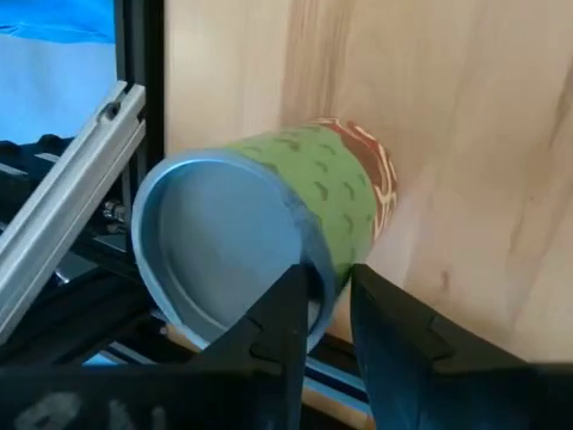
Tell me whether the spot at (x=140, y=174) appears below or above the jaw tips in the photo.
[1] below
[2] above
2

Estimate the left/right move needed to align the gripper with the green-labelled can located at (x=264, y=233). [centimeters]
Left by 2.0cm

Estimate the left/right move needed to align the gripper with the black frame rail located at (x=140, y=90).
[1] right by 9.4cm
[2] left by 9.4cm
2

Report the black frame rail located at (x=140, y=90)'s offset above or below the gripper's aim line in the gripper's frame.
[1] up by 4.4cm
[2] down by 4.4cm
1

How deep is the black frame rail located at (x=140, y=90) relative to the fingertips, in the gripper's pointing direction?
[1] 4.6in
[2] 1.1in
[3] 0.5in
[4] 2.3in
1

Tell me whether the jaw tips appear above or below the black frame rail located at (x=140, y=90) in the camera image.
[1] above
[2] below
2

